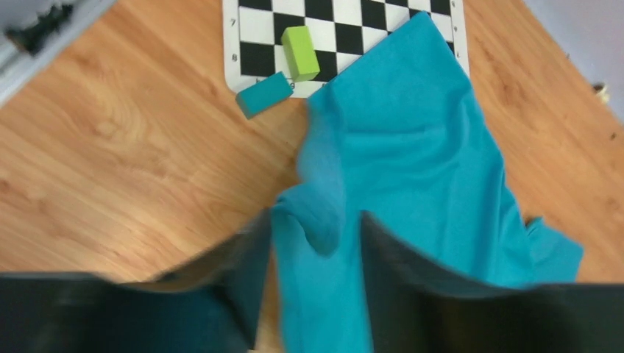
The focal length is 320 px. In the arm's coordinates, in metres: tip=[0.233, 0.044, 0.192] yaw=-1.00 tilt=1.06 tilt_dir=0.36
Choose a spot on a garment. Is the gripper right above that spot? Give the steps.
Garment: at (402, 158)
Going straight down, the gripper lands at: (249, 219)
Gap right in the picture ≈ 0.184 m
Gap up in the picture ≈ 0.077 m
Picture right, in the arm's axes = (cos(yaw), sin(yaw)) = (cos(-1.00), sin(-1.00)) = (0.540, -0.841)
Picture up, in the arm's axes = (-sin(yaw), cos(yaw)) = (0.841, 0.540)
Move = gap right * picture right + gap up * picture up = 0.184 * (0.540, -0.841) + 0.077 * (0.841, 0.540) = (0.164, -0.113) m
New position = tip + move = (0.233, 0.044) + (0.164, -0.113) = (0.397, -0.069) m
Distance to move = sqrt(0.164^2 + (-0.113)^2) = 0.199 m
Lined up (within 0.02 m)? 0.199 >= 0.02, so no
